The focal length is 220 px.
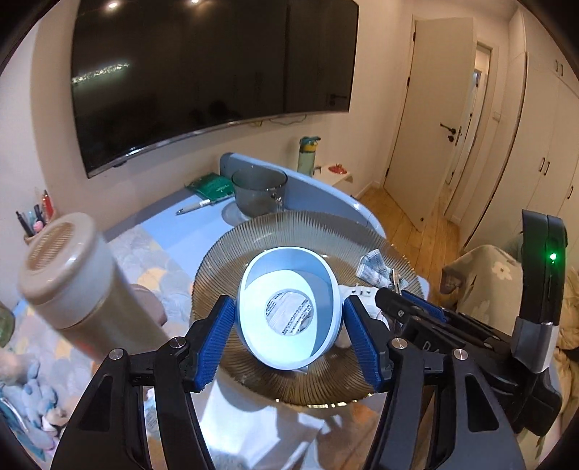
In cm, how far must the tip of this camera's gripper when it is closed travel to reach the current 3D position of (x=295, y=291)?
0.9

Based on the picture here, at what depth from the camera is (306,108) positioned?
0.59 m

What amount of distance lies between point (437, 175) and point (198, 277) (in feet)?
6.37

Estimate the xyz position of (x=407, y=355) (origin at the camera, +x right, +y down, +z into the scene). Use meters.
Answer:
(0.042, 0.040, 0.062)

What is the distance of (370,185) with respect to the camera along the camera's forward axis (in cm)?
224.8

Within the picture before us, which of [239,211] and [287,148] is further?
[287,148]

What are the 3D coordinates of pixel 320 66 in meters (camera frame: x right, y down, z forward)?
(0.106, -0.553, 0.537)

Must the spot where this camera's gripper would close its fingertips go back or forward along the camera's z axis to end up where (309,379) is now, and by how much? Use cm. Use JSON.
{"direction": "forward", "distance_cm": 6.2}

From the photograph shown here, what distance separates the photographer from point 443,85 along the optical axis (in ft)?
3.67

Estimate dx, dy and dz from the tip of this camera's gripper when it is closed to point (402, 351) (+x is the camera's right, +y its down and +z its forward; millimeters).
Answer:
(42, 5, -65)

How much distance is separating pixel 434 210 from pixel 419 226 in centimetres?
61.2

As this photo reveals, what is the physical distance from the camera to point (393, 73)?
1.25 meters

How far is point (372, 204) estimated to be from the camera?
2023 mm

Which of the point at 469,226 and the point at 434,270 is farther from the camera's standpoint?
the point at 469,226

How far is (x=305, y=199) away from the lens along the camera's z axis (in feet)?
1.41

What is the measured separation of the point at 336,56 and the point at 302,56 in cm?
21.1

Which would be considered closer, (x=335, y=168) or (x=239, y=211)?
(x=239, y=211)

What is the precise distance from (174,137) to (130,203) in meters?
0.19

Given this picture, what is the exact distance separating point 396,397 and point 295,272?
103 mm

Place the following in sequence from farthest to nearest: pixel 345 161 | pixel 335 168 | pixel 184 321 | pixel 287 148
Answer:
pixel 345 161
pixel 335 168
pixel 287 148
pixel 184 321

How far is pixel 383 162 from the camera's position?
2.08m

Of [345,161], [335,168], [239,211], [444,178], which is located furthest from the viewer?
[444,178]

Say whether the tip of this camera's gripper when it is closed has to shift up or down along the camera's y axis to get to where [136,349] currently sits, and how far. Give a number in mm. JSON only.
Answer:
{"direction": "down", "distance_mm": 42}

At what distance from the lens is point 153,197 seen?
450 millimetres

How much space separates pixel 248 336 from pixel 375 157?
6.650ft

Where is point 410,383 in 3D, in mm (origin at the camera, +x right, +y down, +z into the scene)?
(38, 43, 50)

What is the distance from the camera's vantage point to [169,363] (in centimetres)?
6.0
